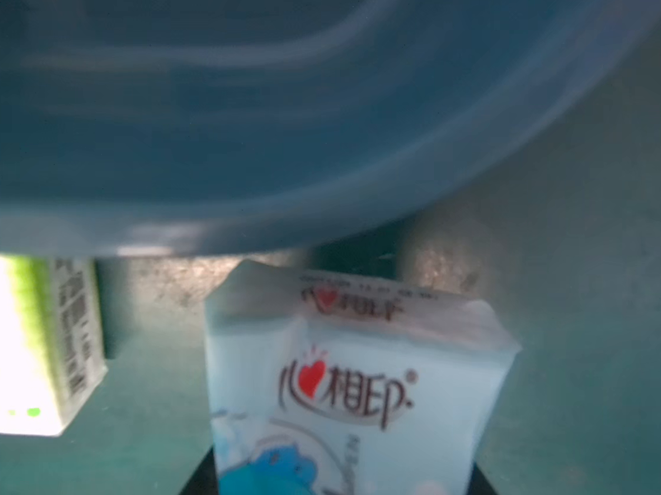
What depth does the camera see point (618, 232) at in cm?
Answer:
Estimated at 11.1 centimeters.
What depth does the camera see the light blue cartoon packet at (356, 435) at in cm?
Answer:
Estimated at 6.7 centimeters.
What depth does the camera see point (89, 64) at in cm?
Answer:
Estimated at 9.3 centimeters.
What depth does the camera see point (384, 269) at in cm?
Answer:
Estimated at 11.6 centimeters.
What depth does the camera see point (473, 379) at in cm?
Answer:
Estimated at 6.5 centimeters.
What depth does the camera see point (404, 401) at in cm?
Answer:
Estimated at 6.5 centimeters.
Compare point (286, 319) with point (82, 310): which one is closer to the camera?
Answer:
The closer one is point (286, 319).
